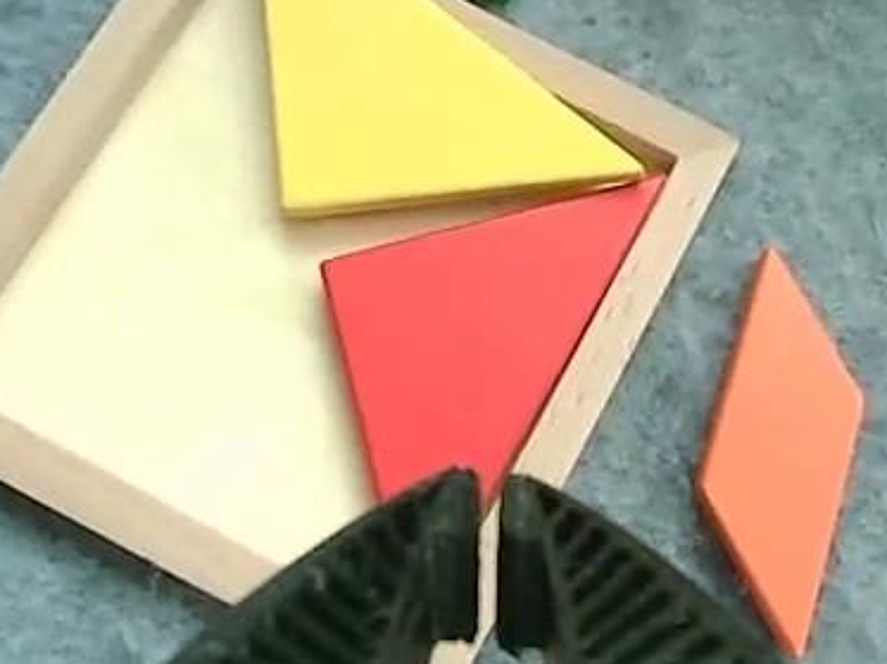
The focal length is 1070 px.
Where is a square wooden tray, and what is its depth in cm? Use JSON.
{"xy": [112, 343], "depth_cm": 19.9}
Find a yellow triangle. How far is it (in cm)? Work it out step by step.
Position in the image: (398, 108)
Edges: (300, 213), (452, 17)
Size in the image = √((452 − 300)² + (213 − 17)²) = 248 px
Physical size ≈ 4.8 cm
Distance = focal length × physical size ÷ size in the image = 1070 × 4.8 ÷ 248 = 20.7 cm
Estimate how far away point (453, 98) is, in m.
0.204
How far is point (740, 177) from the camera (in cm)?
21.6
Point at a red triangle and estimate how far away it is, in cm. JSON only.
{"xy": [462, 322], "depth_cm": 19.5}
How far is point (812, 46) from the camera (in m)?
0.223
